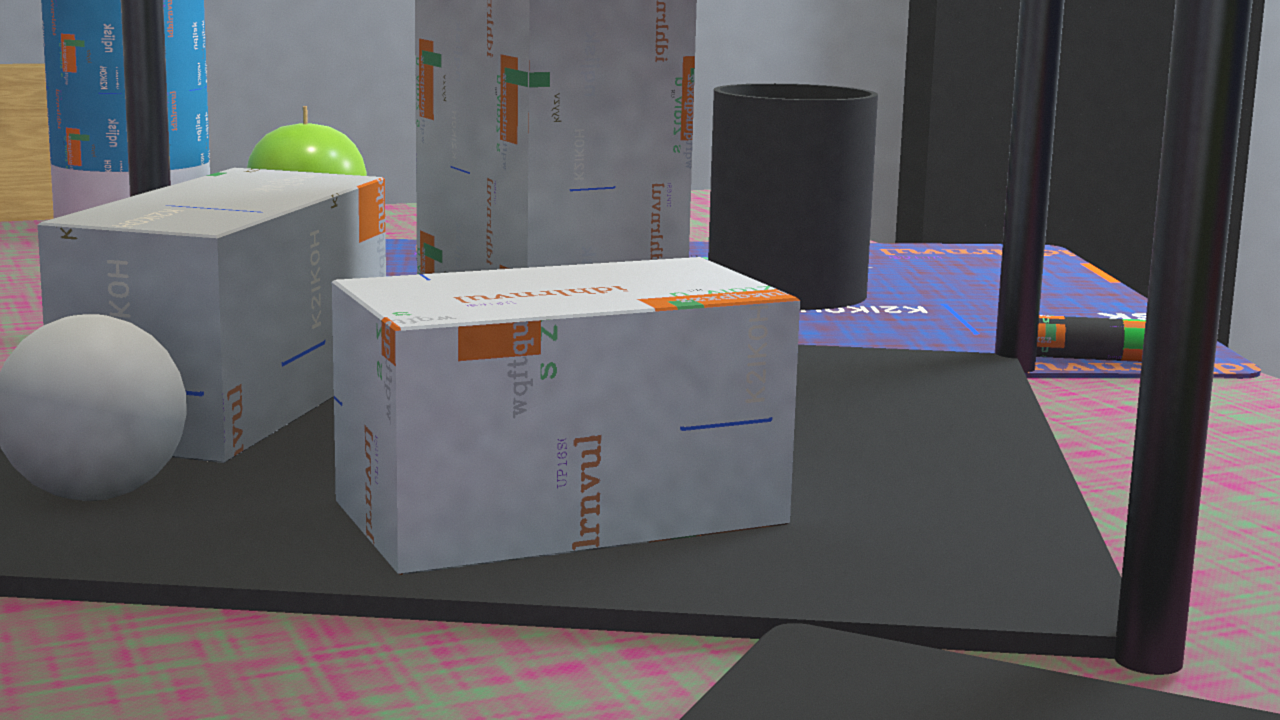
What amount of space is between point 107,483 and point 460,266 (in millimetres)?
169

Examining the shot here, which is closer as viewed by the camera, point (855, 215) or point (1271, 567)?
point (1271, 567)

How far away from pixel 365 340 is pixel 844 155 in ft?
1.305

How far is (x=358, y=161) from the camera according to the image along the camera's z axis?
101.7 cm

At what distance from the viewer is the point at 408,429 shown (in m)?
0.489

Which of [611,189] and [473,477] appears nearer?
[473,477]

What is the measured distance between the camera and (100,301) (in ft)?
1.938

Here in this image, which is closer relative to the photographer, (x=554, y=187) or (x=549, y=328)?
(x=549, y=328)

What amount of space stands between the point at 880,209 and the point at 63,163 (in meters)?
2.698

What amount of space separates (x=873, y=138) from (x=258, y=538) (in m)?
0.443

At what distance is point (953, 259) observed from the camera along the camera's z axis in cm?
100.4

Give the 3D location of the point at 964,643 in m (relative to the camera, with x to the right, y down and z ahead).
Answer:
(0.085, 0.074, 0.473)

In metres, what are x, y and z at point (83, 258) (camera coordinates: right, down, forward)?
(-0.181, -0.033, 0.589)

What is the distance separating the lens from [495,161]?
0.623 metres

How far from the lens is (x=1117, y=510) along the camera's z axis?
595mm

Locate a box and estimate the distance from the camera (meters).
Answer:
(225, 288), 0.583 meters

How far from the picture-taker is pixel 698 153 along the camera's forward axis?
368.2cm

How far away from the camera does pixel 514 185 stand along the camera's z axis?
0.611 m
